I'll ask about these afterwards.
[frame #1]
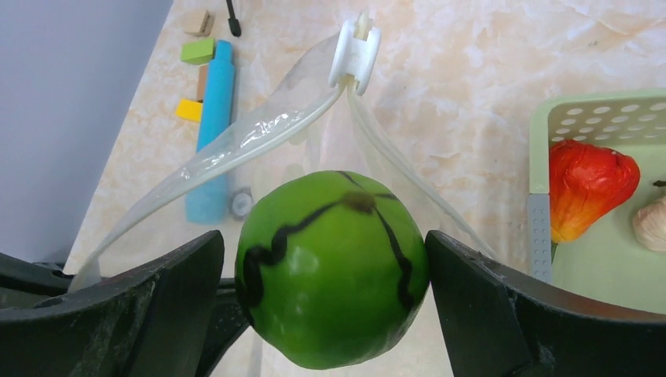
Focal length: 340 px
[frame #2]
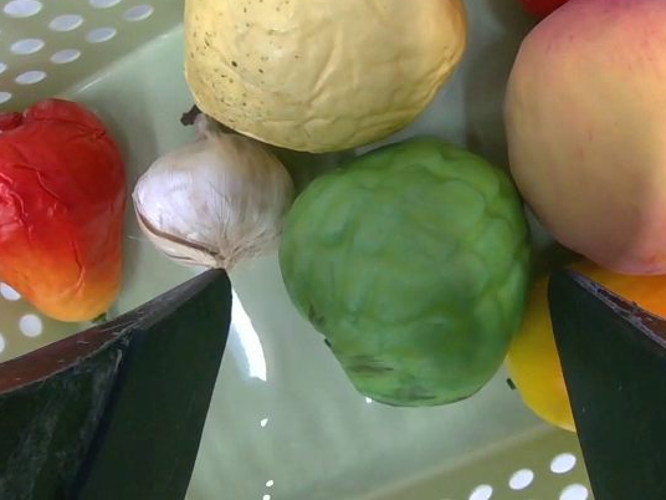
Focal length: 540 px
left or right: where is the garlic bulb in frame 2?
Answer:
Left
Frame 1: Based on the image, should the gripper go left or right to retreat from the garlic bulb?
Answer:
Left
